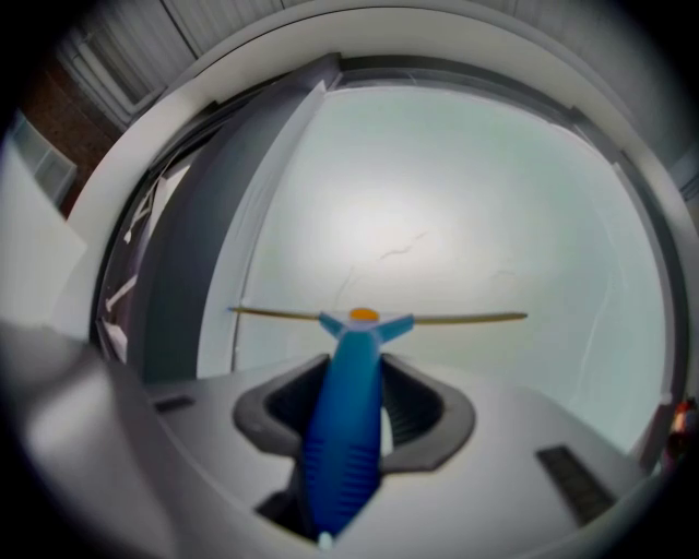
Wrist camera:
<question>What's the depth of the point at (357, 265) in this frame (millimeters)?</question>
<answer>193 mm.</answer>
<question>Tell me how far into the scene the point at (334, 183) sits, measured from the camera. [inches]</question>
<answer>9.4 in.</answer>
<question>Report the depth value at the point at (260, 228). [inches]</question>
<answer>9.2 in.</answer>
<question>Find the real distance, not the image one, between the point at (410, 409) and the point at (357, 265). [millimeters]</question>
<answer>150 mm.</answer>
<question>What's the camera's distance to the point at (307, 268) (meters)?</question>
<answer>0.202 m.</answer>
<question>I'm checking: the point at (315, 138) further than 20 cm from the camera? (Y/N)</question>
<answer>Y.</answer>
